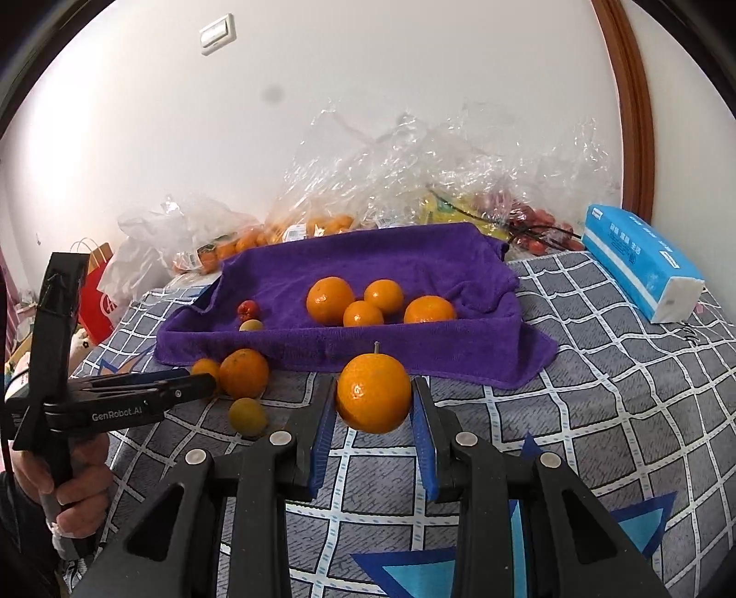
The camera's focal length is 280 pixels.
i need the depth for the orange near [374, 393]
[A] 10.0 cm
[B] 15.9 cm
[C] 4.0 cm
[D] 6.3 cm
A
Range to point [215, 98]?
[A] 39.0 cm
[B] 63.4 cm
A
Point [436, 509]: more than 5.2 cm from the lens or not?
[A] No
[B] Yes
B
